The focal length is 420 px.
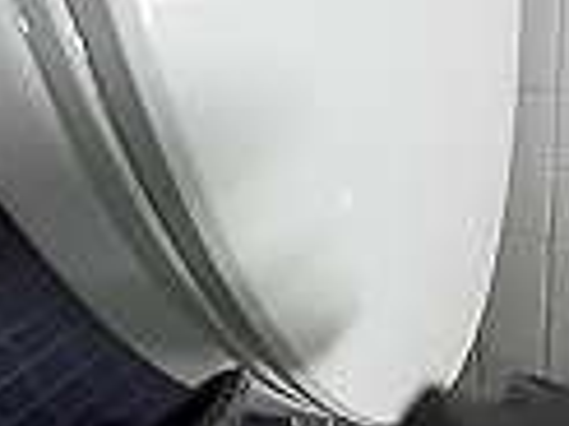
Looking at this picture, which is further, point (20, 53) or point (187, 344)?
point (187, 344)

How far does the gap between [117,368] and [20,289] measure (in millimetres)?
185

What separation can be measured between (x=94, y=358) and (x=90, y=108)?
0.559 m

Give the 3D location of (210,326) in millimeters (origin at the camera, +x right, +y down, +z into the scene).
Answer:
(-28, 44, 159)

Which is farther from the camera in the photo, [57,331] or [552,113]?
[57,331]

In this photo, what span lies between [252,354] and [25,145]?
111 millimetres

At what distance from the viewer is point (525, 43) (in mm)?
390

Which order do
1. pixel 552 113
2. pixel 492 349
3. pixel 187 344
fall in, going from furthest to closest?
pixel 492 349
pixel 552 113
pixel 187 344

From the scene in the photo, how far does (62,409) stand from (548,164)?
659 mm

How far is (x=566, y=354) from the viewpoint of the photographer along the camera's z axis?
0.489m

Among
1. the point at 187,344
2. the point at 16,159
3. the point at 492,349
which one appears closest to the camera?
the point at 16,159

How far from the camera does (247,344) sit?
0.163m

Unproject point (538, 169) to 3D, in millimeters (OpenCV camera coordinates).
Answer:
(264, -46, 425)

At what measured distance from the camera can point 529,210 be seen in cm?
44.7

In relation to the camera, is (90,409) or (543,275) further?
(90,409)

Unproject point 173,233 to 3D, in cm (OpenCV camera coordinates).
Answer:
(-3.6, 0.7, 13.5)

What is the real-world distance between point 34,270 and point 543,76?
606 millimetres

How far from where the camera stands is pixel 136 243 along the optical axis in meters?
0.144

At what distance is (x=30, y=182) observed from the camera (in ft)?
0.475

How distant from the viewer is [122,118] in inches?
4.59

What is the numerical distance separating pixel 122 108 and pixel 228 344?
9.9 centimetres

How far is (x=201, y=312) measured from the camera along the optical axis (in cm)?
15.5

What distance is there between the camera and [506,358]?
54.0 centimetres
